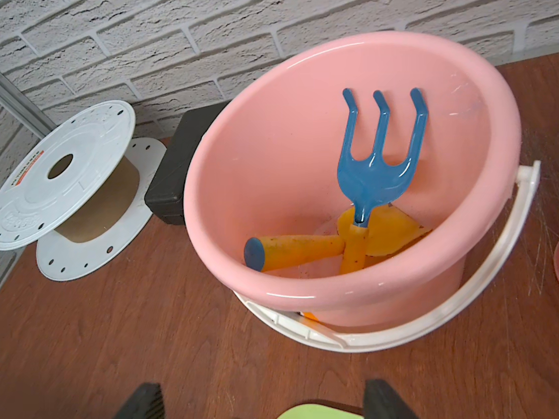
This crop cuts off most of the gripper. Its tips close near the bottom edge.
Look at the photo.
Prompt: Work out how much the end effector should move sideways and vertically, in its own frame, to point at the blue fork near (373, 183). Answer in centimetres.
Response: The alignment correction needed for the blue fork near (373, 183) in the tool frame is 8.9 centimetres to the right and 2.3 centimetres down.

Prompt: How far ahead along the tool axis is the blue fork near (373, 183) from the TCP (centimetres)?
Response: The blue fork near (373, 183) is 20.8 centimetres ahead.

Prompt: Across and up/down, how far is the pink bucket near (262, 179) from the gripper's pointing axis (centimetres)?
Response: You'd move 0.7 centimetres to the left and 2.9 centimetres down.

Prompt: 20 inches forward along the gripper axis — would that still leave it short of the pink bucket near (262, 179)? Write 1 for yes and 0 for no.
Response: 0

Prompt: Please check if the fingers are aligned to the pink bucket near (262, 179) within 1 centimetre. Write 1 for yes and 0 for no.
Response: 0

